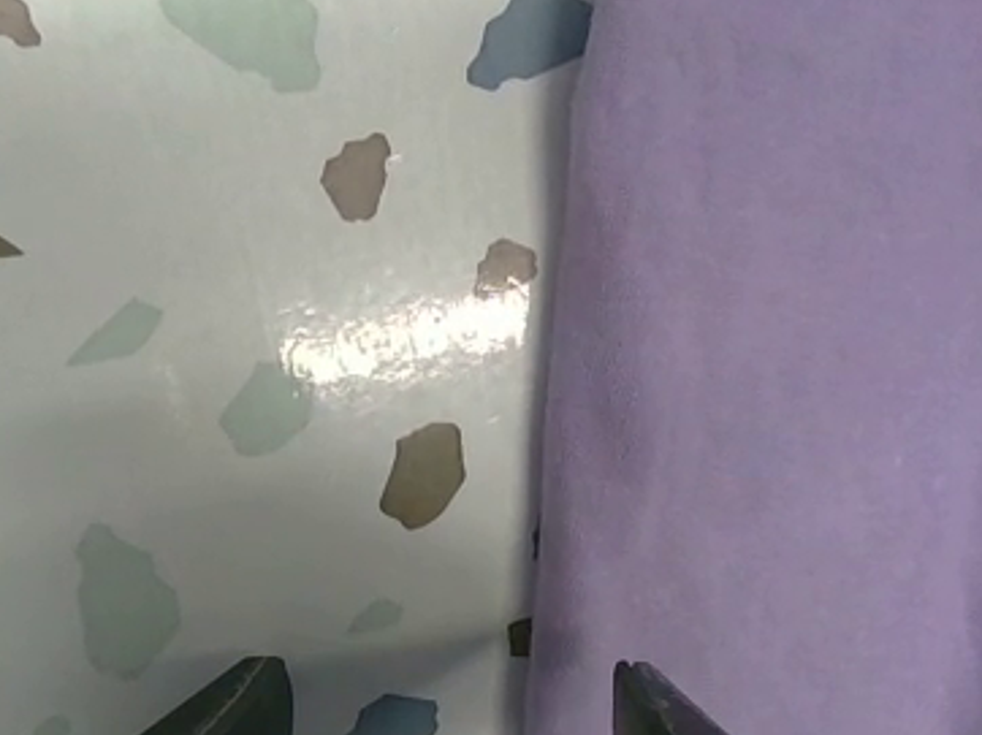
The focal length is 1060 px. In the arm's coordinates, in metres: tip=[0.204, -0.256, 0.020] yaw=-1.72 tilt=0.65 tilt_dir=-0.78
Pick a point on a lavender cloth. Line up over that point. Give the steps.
Lavender cloth: pixel (950, 443)
Where the gripper would land: (412, 641)
Gap right in the picture ~ 0.107 m
Gap up in the picture ~ 0.019 m
Picture right, in the arm's axes = (cos(yaw), sin(yaw)) = (cos(-1.72), sin(-1.72)) = (-0.149, -0.989)
Picture up, in the arm's axes = (-sin(yaw), cos(yaw)) = (0.989, -0.149)
Move = gap right * picture right + gap up * picture up = 0.107 * (-0.149, -0.989) + 0.019 * (0.989, -0.149) = (0.003, -0.109) m
Goal = tip + move = (0.204, -0.256) + (0.003, -0.109) = (0.207, -0.365) m
Distance to move = sqrt(0.003**2 + (-0.109)**2) = 0.109 m
Lined up before moving (within 0.02 m)? 0.109 >= 0.02, so no
